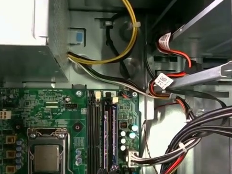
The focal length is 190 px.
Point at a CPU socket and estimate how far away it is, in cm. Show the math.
Pixel: (46, 158)
Opposite edges: (27, 157), (66, 157)
Span in the image = 66 − 27 = 39 px
Physical span ≈ 4.7 cm
Distance from the camera = focal length × physical span ÷ span in the image = 190 × 4.7 ÷ 39 = 22.9 cm
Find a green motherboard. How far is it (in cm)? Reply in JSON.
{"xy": [1, 110], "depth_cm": 23.8}
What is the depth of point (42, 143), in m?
0.235
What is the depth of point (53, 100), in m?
0.243
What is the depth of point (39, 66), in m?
0.158
